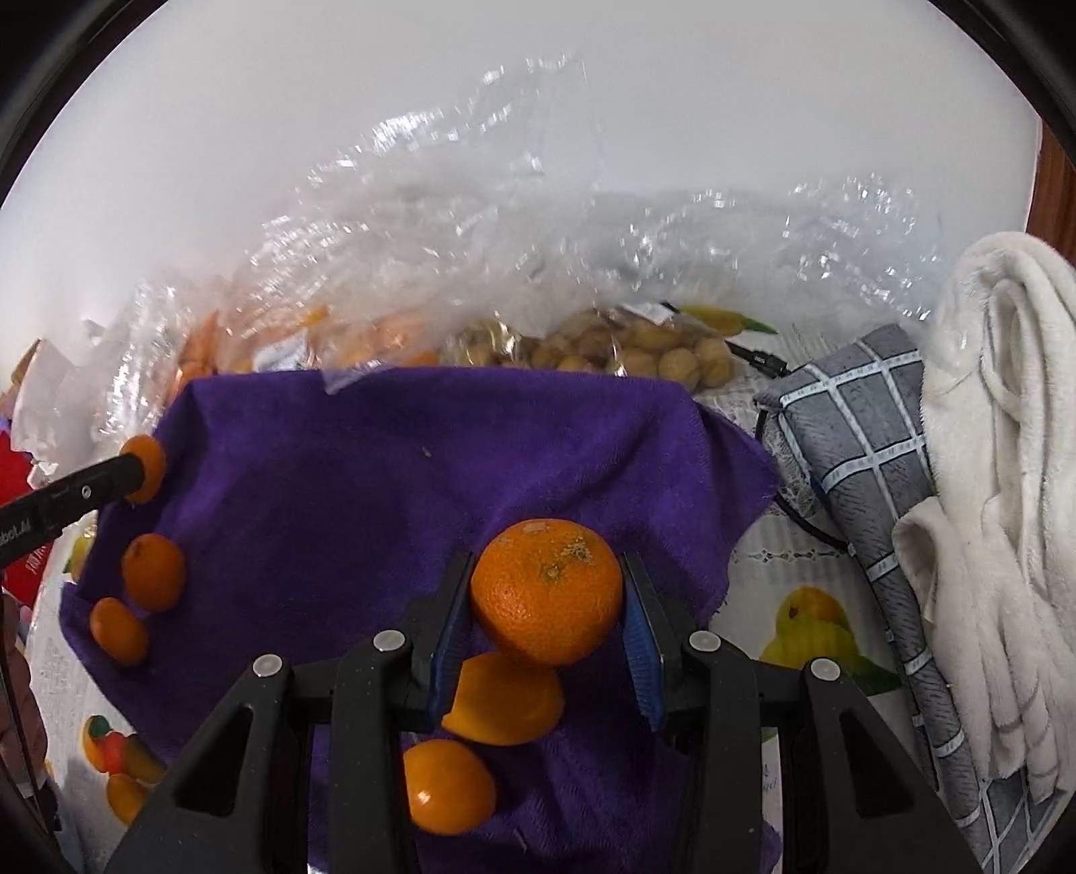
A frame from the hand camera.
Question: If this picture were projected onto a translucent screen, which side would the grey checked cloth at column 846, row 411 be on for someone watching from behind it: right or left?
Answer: left

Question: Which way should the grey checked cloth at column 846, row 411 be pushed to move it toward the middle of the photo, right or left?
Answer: left

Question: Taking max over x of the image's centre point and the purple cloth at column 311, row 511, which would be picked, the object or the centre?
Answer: the centre

